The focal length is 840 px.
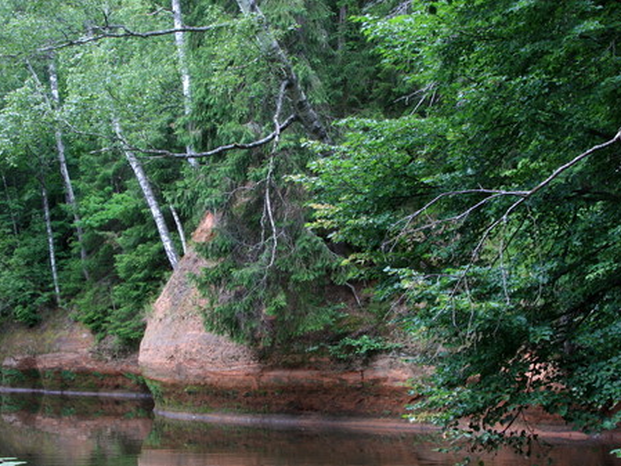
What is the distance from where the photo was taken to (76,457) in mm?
11705

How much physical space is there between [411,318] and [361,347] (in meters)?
8.41

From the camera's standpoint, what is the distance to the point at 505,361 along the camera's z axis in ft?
25.9

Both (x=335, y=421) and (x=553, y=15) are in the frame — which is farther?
(x=335, y=421)

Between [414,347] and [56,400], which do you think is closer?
[414,347]

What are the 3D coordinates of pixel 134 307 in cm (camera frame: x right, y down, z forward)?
(-494, 210, 2334)

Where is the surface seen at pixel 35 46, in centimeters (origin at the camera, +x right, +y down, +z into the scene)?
(-547, -370, 1664)

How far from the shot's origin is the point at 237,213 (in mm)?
17732

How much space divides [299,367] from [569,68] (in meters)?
11.2

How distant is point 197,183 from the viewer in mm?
17502

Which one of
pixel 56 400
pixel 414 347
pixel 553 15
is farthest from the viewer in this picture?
pixel 56 400

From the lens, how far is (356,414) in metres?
16.8

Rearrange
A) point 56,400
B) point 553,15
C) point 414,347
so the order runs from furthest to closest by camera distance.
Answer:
point 56,400, point 414,347, point 553,15

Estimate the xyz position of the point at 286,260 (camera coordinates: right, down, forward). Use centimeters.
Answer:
(-46, 54, 1636)

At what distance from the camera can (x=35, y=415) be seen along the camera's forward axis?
1912 cm

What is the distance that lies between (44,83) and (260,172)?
46.1 feet

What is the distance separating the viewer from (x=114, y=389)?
24169 mm

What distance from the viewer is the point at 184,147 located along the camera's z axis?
72.5 ft

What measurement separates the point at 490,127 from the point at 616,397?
8.79 ft

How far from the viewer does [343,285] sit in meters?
18.3

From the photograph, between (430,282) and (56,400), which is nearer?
(430,282)

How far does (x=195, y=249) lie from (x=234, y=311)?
2.00 metres

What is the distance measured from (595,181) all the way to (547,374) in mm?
1896
